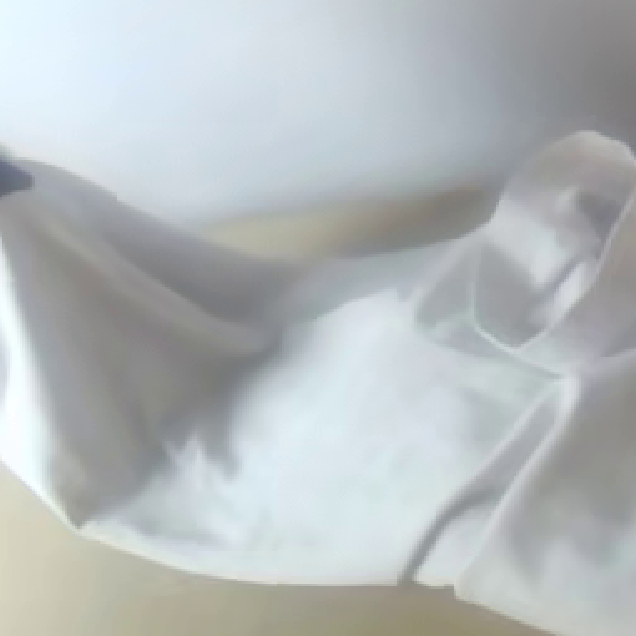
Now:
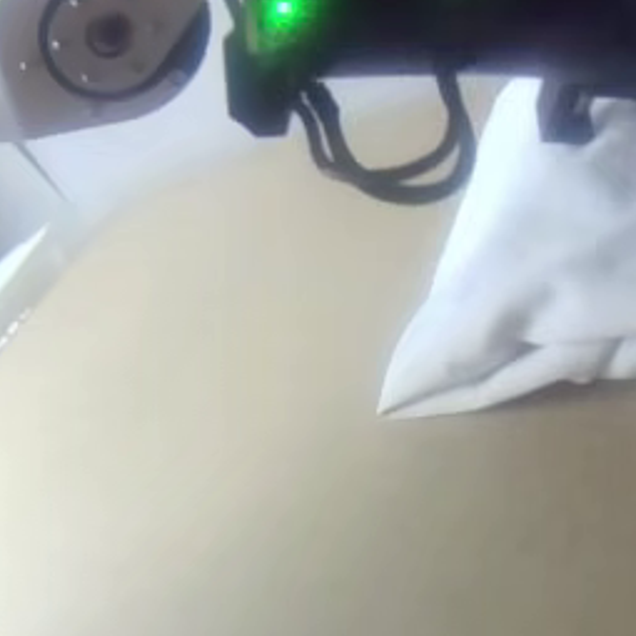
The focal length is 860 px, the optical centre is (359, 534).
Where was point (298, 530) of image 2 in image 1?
out of view
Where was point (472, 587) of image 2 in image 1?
out of view
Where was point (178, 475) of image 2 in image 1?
[39, 625]
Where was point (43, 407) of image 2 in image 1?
out of view
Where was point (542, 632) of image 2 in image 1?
out of view
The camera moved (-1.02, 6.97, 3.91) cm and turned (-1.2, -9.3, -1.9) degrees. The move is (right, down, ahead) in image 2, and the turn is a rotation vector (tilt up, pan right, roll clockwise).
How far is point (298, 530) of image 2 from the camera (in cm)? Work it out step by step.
In image 1: out of view, so can't triangulate
Estimated depth: about 37.3 cm
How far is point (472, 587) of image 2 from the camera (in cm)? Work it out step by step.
In image 1: out of view, so can't triangulate
Estimated depth: about 30.1 cm
